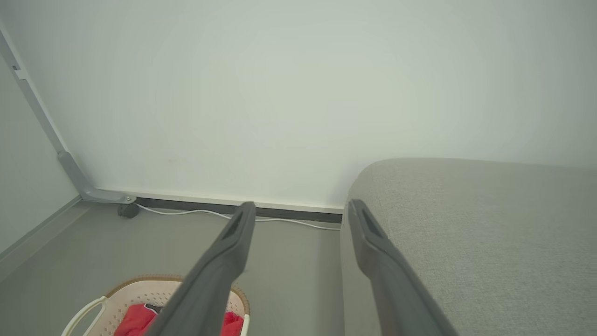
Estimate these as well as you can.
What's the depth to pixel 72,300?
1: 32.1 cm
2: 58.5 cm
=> 2
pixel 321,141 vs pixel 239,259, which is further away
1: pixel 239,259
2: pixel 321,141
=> 2
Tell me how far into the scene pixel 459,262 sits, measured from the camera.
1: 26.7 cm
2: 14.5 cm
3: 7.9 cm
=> 1
